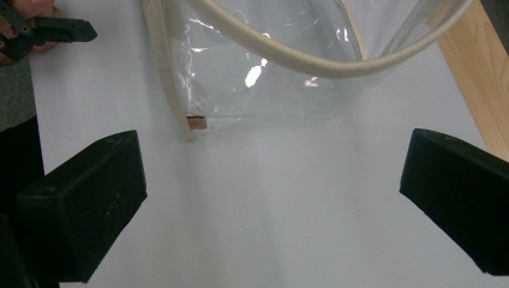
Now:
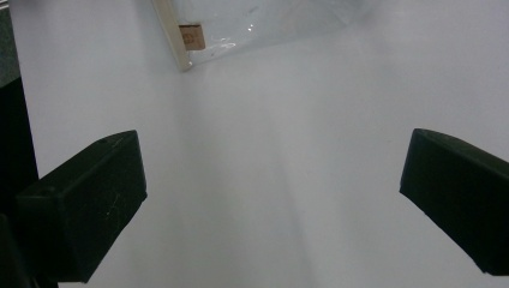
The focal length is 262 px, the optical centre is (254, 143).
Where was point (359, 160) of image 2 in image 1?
[333, 228]
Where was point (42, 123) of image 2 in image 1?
hidden
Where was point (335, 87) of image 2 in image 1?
[315, 162]
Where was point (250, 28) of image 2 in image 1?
[244, 106]
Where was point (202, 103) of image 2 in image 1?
[201, 171]
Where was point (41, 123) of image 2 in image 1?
hidden
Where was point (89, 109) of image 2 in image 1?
hidden
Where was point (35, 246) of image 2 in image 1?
on the gripper
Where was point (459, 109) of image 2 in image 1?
hidden
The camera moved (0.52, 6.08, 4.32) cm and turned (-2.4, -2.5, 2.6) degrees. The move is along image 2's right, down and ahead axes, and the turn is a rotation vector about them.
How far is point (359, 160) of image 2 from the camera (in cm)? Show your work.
Match in image 1: (333, 228)
Lens distortion: small
Corrected for the turn = (333, 228) rotated by (2.4, 2.5, -2.6) degrees = (348, 213)
Shift in y = 213 - 160 = 53 px
Pixels from centre = 213 - 143 = 70 px
Depth = (focal length * move down - pixels from centre * move ahead) / shift = (262 * 6.08 - 70 * 4.32) / 53 = (1592.96 - 302.4) / 53 = 1290.56 / 53 = 24.4 cm
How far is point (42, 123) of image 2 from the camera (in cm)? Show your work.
Match in image 1: hidden, so can't triangulate
Estimated depth: about 26.1 cm
